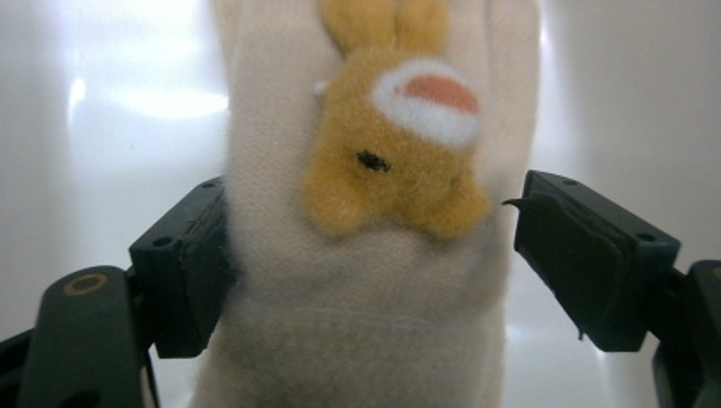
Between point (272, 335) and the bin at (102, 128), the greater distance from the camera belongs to the bin at (102, 128).
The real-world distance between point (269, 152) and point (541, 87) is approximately twelve centimetres.
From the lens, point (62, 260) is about twelve centimetres away.
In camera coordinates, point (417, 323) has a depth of nine centimetres.
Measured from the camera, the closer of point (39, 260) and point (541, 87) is point (39, 260).
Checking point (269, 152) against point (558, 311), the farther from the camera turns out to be point (558, 311).
